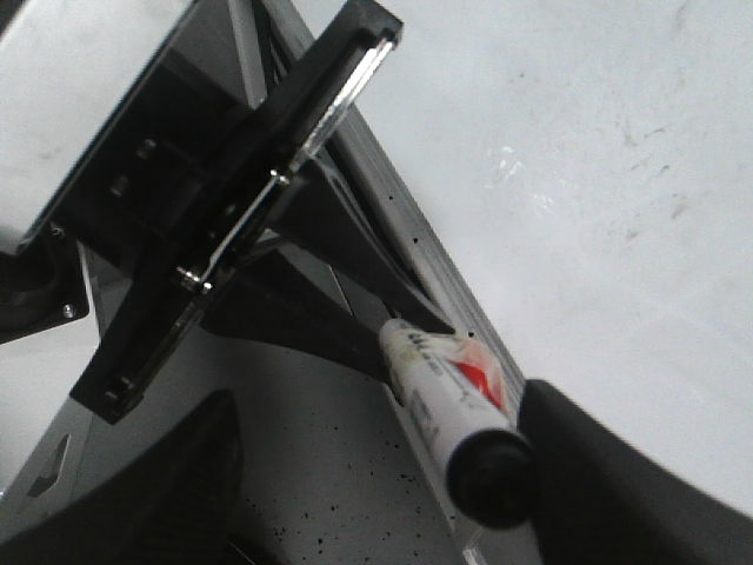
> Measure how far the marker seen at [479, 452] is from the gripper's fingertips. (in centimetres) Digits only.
2.9
